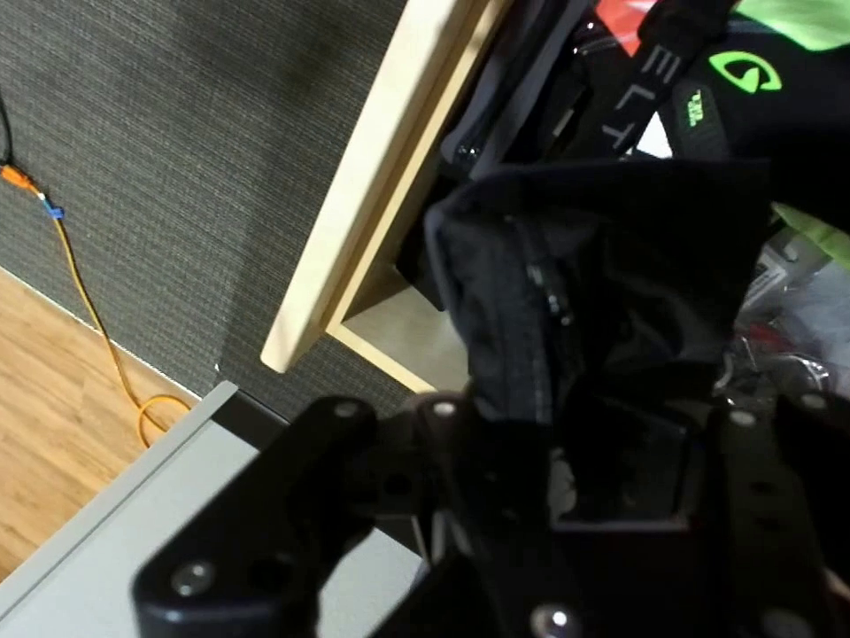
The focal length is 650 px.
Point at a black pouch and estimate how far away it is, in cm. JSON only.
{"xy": [547, 284], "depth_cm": 10.8}
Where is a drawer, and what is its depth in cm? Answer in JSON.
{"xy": [350, 299], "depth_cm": 39.2}
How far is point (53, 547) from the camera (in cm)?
107.0
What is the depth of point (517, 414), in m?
0.113
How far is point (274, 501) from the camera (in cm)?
9.8
